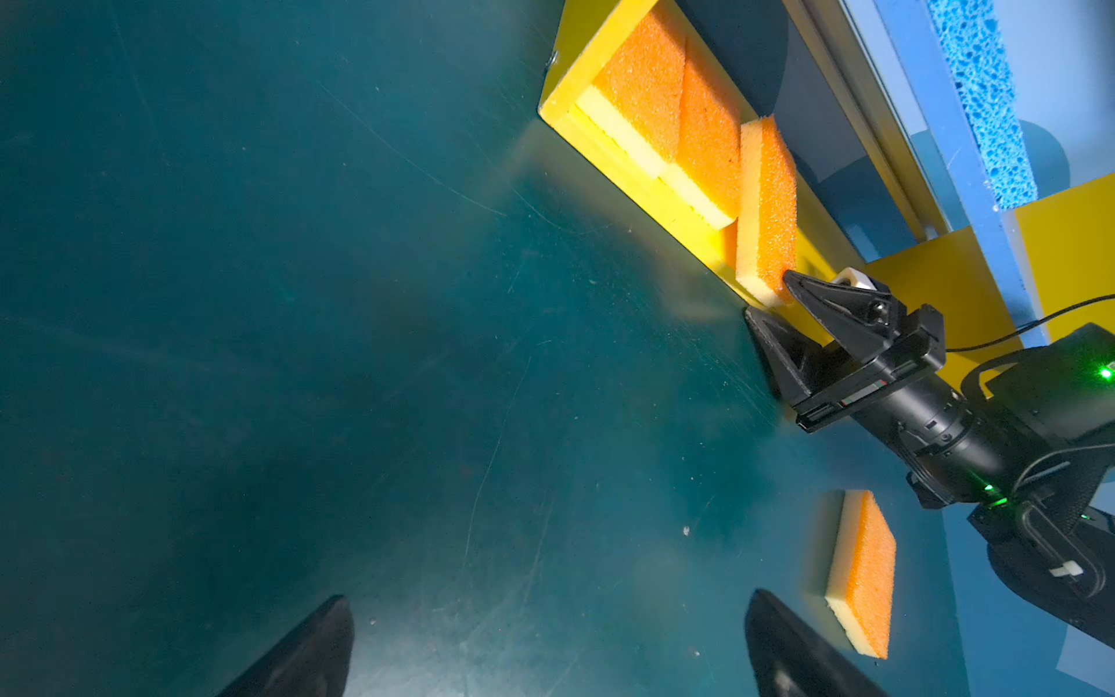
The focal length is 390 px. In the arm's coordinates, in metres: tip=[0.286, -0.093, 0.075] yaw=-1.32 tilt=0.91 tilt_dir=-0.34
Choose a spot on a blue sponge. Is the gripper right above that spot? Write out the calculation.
Blue sponge: pixel (966, 22)
Going straight down, the gripper lands at: (441, 562)
Gap right in the picture ≈ 0.142 m
Gap up in the picture ≈ 0.191 m
Picture right, in the arm's axes = (cos(yaw), sin(yaw)) = (cos(-1.32), sin(-1.32)) = (0.248, -0.969)
Picture up, in the arm's axes = (-sin(yaw), cos(yaw)) = (0.969, 0.248)
Move = gap right × picture right + gap up × picture up = 0.142 × (0.248, -0.969) + 0.191 × (0.969, 0.248) = (0.220, -0.090) m
New position = tip + move = (0.286, -0.093) + (0.220, -0.090) = (0.506, -0.183) m
Length of the move = √(0.220² + (-0.090)²) = 0.238 m
Lined up (within 0.02 m)? 0.238 ≥ 0.02, so no
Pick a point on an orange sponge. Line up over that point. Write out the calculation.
Orange sponge: pixel (702, 175)
Going straight down, the gripper lands at: (441, 562)
Gap right in the picture ≈ 0.144 m
Gap up in the picture ≈ 0.205 m
Picture right, in the arm's axes = (cos(yaw), sin(yaw)) = (cos(-1.32), sin(-1.32)) = (0.248, -0.969)
Picture up, in the arm's axes = (-sin(yaw), cos(yaw)) = (0.969, 0.248)
Move = gap right × picture right + gap up × picture up = 0.144 × (0.248, -0.969) + 0.205 × (0.969, 0.248) = (0.234, -0.089) m
New position = tip + move = (0.286, -0.093) + (0.234, -0.089) = (0.520, -0.182) m
Length of the move = √(0.234² + (-0.089)²) = 0.250 m
Lined up already (within 0.02 m)? 0.250 ≥ 0.02, so no
